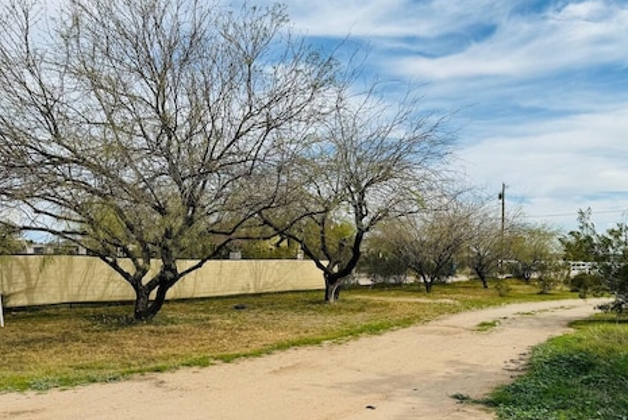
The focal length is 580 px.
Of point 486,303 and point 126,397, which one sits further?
point 486,303

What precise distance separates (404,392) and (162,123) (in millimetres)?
7201

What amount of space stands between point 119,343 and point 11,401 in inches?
153

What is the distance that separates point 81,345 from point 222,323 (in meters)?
3.78

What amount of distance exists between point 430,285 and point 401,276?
4151 millimetres

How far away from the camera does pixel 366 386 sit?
6.80 meters

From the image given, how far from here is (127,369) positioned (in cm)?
758

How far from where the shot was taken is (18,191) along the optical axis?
33.9 feet

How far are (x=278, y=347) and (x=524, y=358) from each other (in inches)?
155

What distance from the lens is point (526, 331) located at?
40.1 feet

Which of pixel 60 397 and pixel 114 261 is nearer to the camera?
pixel 60 397

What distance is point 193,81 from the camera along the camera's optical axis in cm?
1175

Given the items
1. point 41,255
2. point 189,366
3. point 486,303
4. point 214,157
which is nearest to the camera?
point 189,366

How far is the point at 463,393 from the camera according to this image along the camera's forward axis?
21.1ft

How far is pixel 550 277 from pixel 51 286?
73.4ft

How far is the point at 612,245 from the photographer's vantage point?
13950 millimetres

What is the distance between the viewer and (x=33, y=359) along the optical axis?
27.1 feet

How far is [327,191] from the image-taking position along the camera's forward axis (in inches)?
645

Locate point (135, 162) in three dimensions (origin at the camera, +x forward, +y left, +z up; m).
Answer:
(10.91, 3.22, 0.85)

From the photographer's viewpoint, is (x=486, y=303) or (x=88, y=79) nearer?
(x=88, y=79)

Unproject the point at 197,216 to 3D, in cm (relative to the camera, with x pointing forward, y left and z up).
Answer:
(1168, 227, -14)

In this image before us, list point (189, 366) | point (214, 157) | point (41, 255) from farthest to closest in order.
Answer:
point (41, 255), point (214, 157), point (189, 366)

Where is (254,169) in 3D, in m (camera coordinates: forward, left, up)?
(12.16, 1.21, 0.83)
